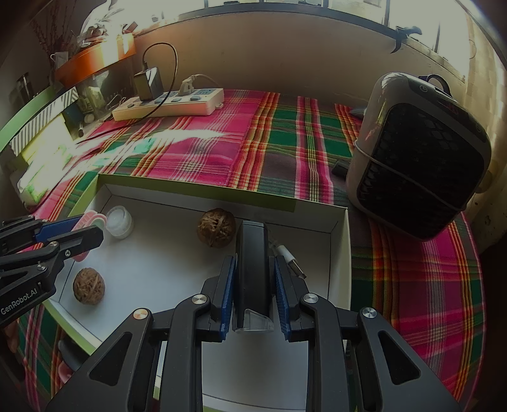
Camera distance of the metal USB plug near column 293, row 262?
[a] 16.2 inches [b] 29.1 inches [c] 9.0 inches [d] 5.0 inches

[d]

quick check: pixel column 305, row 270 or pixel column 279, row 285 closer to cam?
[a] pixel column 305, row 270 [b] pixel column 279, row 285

[b]

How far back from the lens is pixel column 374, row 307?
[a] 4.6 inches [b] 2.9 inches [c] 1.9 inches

[a]

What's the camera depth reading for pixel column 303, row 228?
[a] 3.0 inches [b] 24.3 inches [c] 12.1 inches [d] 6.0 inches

[d]

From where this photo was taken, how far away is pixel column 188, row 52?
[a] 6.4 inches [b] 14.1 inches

[b]

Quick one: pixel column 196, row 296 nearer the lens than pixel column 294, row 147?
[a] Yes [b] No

[a]

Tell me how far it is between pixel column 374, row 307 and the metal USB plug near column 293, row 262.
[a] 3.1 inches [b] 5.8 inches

[a]

